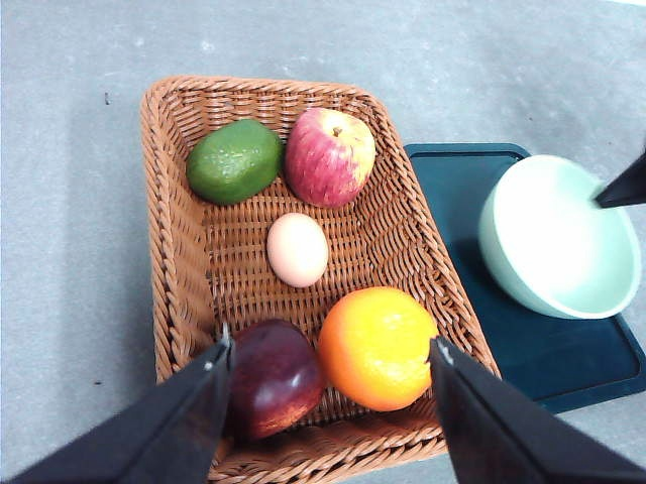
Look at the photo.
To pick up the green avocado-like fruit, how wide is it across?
5.2 cm
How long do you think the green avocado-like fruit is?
7.7 cm
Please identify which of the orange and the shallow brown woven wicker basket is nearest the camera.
the orange
